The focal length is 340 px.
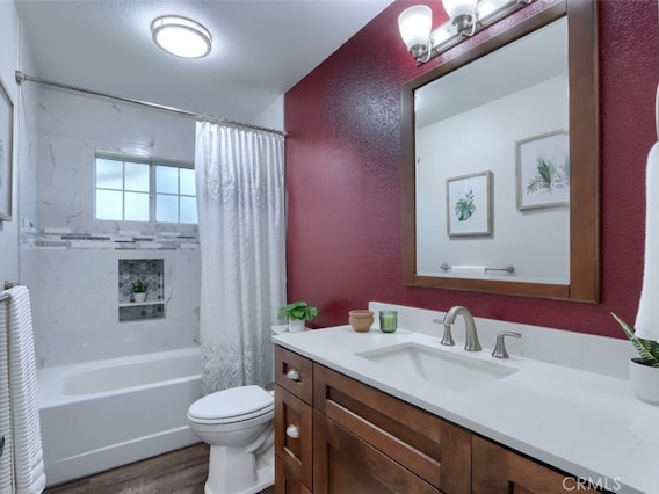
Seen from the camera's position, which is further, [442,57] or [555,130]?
[442,57]

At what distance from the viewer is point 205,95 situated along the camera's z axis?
2.64 meters

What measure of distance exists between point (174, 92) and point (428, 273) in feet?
7.65

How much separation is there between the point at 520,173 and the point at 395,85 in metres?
0.80

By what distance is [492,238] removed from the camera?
129cm

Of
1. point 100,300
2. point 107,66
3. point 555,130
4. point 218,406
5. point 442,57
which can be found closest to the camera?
point 555,130

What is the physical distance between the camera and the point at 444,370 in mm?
1248

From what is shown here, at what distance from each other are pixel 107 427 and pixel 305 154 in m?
2.12

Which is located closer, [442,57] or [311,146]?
[442,57]

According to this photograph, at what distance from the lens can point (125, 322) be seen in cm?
280

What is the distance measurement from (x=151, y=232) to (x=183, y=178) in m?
0.64

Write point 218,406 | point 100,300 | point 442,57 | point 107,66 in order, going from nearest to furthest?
point 442,57, point 218,406, point 107,66, point 100,300

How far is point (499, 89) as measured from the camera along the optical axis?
1.26 meters

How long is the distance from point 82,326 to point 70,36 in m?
1.97

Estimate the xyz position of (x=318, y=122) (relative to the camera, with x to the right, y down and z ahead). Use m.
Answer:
(-0.07, -0.83, 2.26)

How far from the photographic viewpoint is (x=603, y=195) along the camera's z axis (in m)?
0.99

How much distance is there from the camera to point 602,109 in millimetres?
991

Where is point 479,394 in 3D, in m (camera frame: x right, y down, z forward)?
(0.38, 0.37, 0.85)

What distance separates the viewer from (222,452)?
5.79 feet

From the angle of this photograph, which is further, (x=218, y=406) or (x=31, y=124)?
(x=31, y=124)

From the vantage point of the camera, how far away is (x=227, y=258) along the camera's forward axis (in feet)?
7.66

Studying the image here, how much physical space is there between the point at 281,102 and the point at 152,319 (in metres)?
2.15

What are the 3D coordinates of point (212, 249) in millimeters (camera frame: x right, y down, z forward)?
(-788, 19, 2296)
